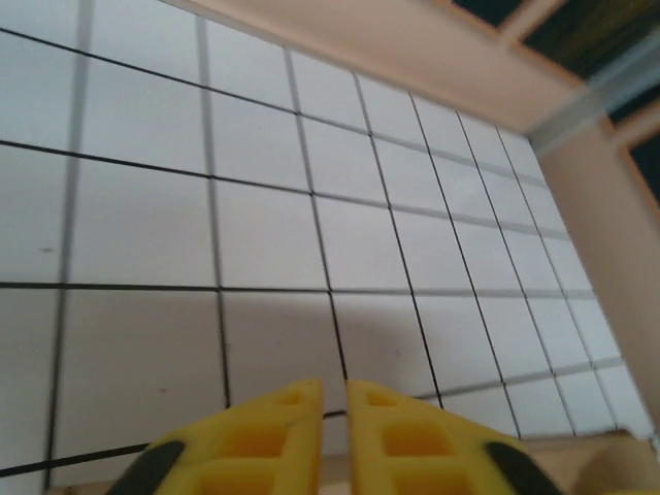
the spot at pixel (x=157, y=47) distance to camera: 37.1 cm
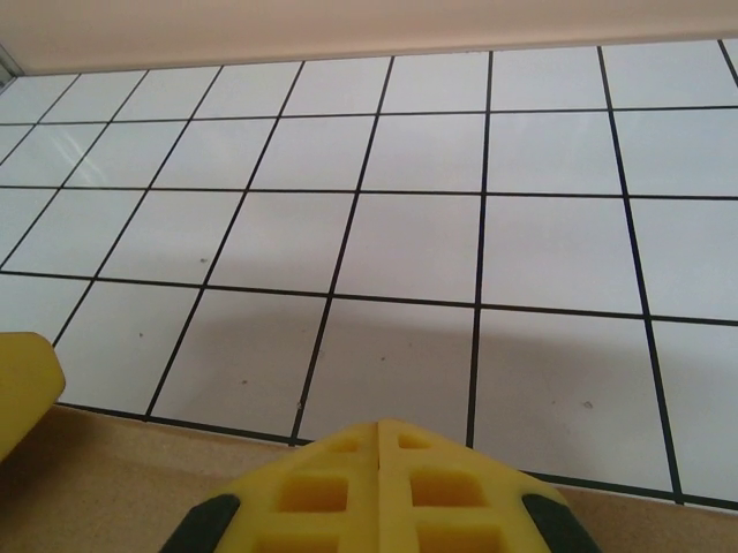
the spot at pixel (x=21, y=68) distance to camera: 62.5 cm
